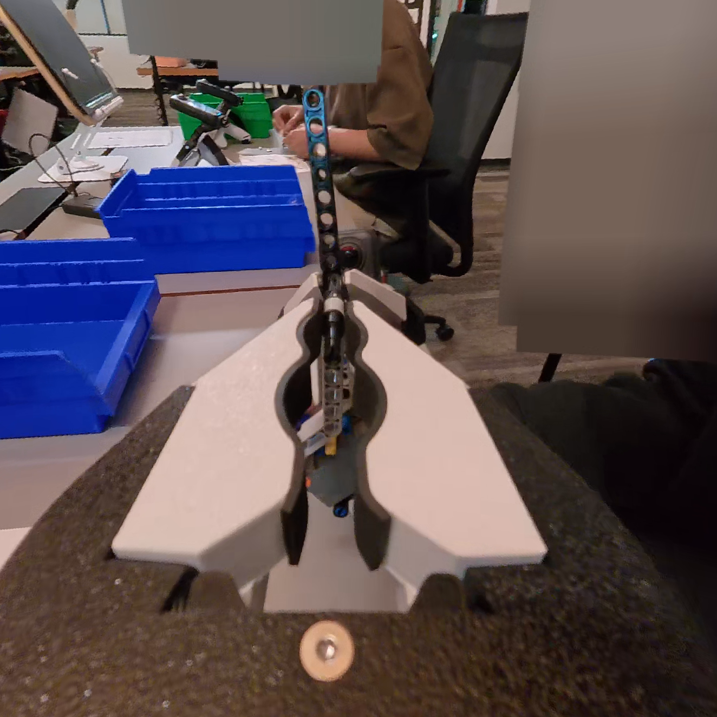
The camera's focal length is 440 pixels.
### From where this photo was taken, how far away is the spot at column 318, row 545, in centimeters?
31.5 centimetres.

### From where this photo was taken, how far away is the spot at column 186, row 85, in centimeters?
244.0 centimetres.

### From where this photo was taken, how far away is the spot at column 481, row 10, in centimeters?
369.5 centimetres.

### From where this photo was taken, how far away is the spot at column 1, row 10, in centimeters?
72.8 centimetres.

### From where this photo was taken, how far away is the spot at column 497, row 35, in centimeters?
109.7 centimetres.

